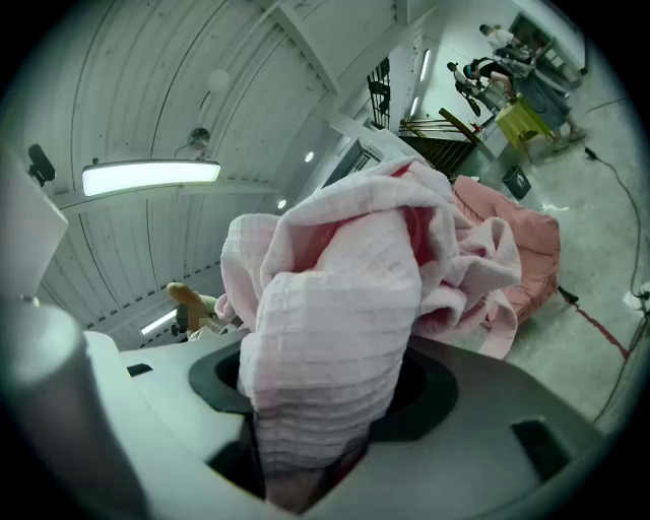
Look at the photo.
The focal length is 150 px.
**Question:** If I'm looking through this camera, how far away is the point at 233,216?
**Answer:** about 2470 millimeters

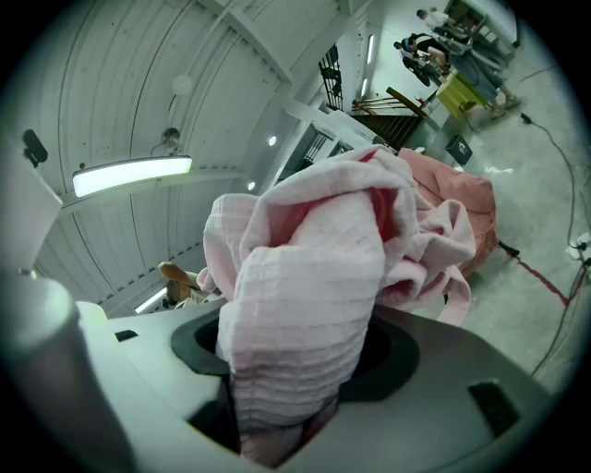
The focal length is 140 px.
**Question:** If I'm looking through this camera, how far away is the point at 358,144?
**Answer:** about 1677 millimeters

